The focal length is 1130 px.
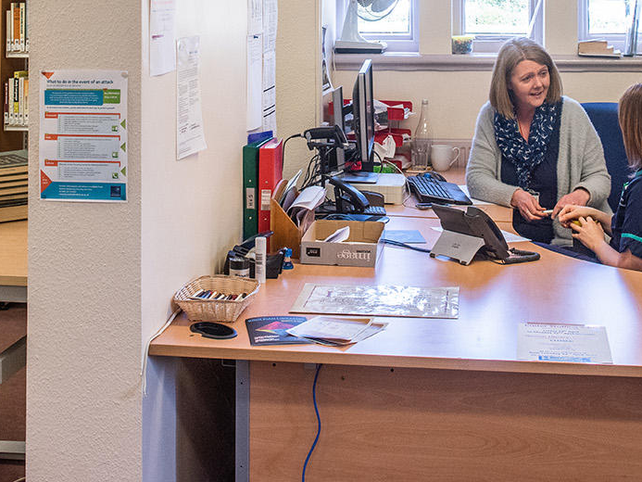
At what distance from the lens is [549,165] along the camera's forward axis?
159 inches

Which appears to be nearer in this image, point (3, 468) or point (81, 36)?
point (81, 36)

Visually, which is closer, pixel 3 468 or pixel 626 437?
pixel 626 437

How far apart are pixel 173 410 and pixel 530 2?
3.66 metres

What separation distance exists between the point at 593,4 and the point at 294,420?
3.64 meters

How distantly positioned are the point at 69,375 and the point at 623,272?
4.63ft

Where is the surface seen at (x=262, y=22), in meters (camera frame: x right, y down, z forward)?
(-0.18, -0.68, 3.52)

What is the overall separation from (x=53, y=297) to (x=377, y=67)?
136 inches

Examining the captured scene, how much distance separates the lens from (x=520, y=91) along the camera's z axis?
4076 mm

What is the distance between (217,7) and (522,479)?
125 centimetres

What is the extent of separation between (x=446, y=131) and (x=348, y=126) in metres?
1.06

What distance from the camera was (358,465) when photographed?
217 centimetres

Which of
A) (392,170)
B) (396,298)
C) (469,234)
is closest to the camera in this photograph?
(396,298)

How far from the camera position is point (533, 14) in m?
5.31

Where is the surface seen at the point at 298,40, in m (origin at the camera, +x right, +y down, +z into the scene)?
(-0.08, -0.74, 4.15)

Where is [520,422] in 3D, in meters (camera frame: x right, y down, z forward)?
(0.38, 0.34, 2.11)

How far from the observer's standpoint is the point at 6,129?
5.09m

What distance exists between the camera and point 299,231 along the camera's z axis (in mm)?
2989

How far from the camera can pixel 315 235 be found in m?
3.10

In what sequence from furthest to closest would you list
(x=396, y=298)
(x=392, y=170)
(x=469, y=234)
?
(x=392, y=170) > (x=469, y=234) > (x=396, y=298)

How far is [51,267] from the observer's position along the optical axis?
2.02 m

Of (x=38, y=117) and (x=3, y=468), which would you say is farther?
(x=3, y=468)

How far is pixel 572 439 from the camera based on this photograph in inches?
82.8
